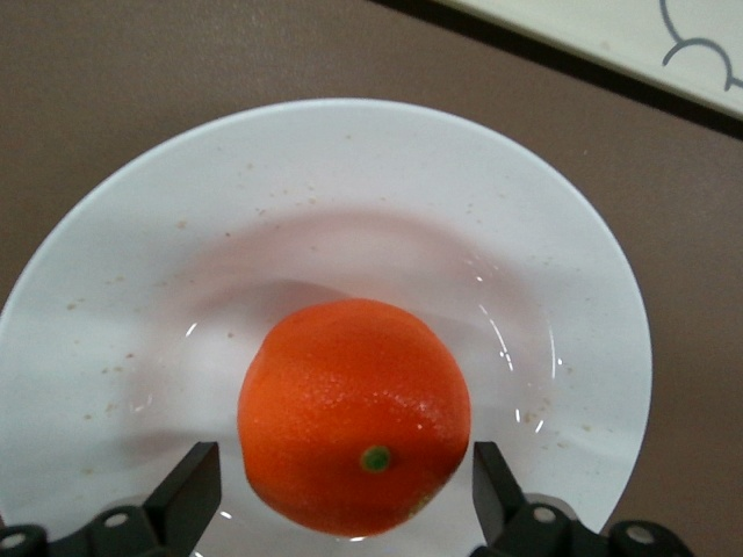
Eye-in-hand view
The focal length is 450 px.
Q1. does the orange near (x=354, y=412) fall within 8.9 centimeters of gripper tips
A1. yep

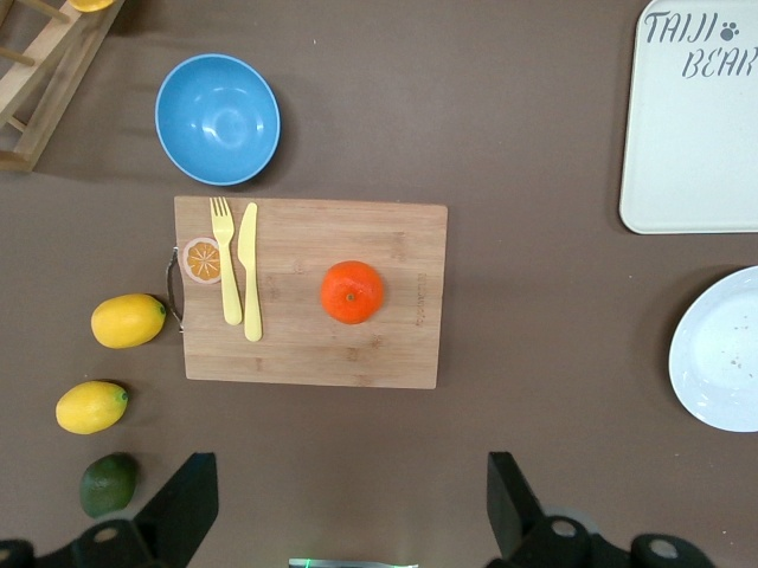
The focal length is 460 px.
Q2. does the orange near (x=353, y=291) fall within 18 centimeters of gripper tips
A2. nope

